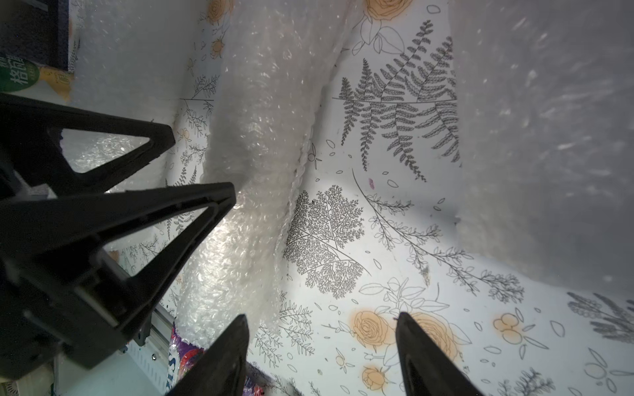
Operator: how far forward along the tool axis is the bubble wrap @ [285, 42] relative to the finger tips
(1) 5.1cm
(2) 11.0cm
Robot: (2)
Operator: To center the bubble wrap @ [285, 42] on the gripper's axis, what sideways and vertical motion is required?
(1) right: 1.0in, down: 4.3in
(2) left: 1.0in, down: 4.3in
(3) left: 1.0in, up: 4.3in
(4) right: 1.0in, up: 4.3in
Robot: (3)
